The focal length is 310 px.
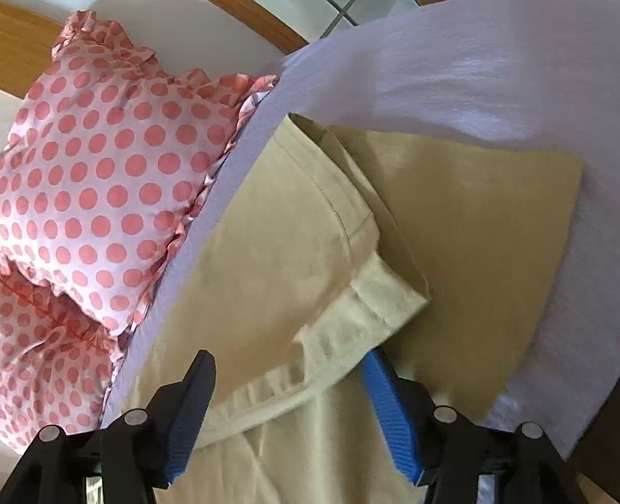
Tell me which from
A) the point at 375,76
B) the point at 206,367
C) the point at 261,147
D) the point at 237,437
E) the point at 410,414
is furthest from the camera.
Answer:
the point at 261,147

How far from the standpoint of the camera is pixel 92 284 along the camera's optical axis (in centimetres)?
35.4

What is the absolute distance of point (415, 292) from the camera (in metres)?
0.108

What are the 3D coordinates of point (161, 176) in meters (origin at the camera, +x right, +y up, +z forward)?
(-0.183, 0.097, 0.351)

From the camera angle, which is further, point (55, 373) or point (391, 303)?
point (55, 373)

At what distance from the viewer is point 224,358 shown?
0.188 m

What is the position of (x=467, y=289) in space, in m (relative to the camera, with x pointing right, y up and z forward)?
(0.059, -0.013, 0.106)

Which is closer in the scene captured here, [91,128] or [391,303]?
[391,303]

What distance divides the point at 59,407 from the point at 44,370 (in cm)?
7.7

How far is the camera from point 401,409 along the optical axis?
77 millimetres

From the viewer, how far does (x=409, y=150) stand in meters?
0.158

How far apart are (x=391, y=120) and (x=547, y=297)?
5.54 inches

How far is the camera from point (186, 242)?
1.192 feet

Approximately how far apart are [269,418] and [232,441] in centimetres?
4.0

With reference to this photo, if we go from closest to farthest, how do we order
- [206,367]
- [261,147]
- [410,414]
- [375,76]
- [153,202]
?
1. [410,414]
2. [206,367]
3. [375,76]
4. [261,147]
5. [153,202]

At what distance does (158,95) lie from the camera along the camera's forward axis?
13.82 inches

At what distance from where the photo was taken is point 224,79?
0.426 metres

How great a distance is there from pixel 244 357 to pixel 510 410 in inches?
5.67

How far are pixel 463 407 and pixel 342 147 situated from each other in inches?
6.25

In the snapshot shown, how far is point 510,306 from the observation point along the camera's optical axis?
0.092 metres

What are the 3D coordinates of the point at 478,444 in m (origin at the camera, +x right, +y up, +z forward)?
(0.045, -0.048, 0.060)

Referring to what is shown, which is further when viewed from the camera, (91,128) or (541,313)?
(91,128)

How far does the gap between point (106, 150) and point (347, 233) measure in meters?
0.348
